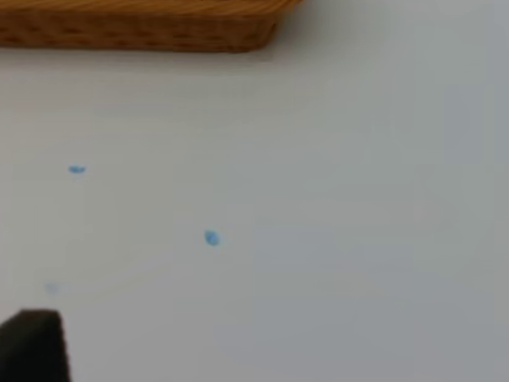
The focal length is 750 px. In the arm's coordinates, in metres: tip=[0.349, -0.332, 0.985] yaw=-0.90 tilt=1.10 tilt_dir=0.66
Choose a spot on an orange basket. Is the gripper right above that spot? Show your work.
Orange basket: at (120, 20)
Where the gripper would land: below the picture
Error right in the picture ≈ -0.141 m
Error up in the picture ≈ 0.340 m
Picture right, in the arm's axes = (cos(yaw), sin(yaw)) = (cos(-0.90), sin(-0.90)) = (0.622, -0.783)
Picture up, in the arm's axes = (-sin(yaw), cos(yaw)) = (0.783, 0.622)
Move = error right · picture right + error up · picture up = -0.141 · (0.622, -0.783) + 0.340 · (0.783, 0.622) = (0.179, 0.322) m
Target = tip + move = (0.349, -0.332) + (0.179, 0.322) = (0.528, -0.010) m
Length of the move = √(0.179² + 0.322²) = 0.368 m
Lined up (within 0.02 m)? 0.368 ≥ 0.02, so no
